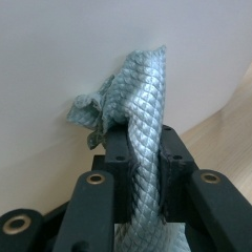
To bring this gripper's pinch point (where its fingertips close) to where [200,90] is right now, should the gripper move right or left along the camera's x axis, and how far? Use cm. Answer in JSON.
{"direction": "right", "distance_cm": 5.1}

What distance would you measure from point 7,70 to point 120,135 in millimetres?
48

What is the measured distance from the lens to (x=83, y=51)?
7.5cm

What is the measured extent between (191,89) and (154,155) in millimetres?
97

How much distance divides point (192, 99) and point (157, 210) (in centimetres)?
11.7

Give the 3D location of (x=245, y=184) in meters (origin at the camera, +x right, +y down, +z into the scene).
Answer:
(0.094, 0.046, 0.180)

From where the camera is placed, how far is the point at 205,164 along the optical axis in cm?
19.2

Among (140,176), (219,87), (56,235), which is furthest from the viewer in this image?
(219,87)

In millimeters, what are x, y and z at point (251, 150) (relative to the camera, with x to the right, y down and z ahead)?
(110, 22, 201)

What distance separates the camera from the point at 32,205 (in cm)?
13.2

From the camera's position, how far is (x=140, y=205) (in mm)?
81

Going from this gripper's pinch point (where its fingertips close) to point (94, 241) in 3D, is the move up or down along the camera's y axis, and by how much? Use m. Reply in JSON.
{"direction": "down", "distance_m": 0.017}

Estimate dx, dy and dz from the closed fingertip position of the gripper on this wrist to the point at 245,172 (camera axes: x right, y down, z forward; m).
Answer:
(0.090, 0.031, 0.073)

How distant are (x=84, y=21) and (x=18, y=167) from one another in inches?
2.78

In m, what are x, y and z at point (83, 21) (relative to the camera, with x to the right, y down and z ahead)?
(-0.013, -0.032, 0.069)

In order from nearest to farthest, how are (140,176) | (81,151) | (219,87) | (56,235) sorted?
(56,235) < (140,176) < (81,151) < (219,87)

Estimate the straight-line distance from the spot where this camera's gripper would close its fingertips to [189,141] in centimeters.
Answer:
10.6

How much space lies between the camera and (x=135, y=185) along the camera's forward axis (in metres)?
0.084

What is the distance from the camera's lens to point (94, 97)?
8.9cm

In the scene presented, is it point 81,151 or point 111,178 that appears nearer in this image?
point 111,178

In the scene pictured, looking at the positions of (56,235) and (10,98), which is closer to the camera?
(56,235)

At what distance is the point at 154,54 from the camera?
90mm

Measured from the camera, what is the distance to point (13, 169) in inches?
4.28

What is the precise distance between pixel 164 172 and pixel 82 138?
4.5cm

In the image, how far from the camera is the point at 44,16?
7.6cm

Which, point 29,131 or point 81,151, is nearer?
point 29,131
